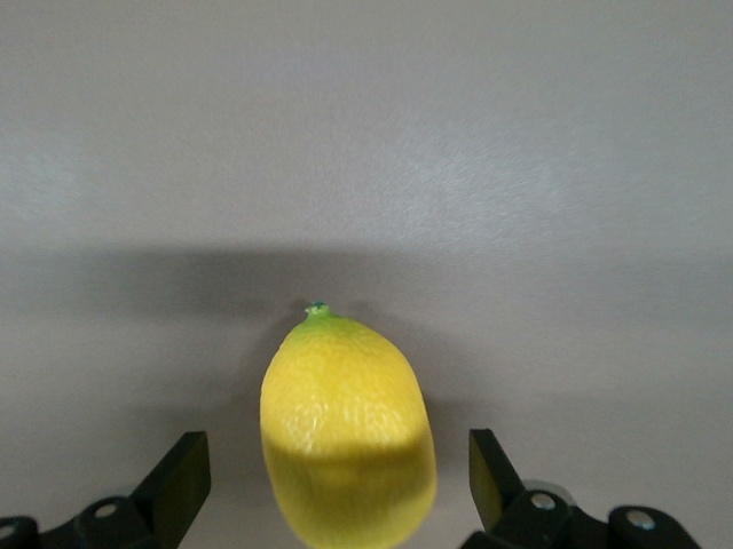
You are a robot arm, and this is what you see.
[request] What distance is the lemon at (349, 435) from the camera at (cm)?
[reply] 13.4 centimetres
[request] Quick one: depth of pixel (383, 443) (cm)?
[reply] 13.6 centimetres
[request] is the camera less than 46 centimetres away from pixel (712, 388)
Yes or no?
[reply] Yes
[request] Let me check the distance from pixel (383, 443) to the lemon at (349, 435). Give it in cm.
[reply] 1.1 centimetres
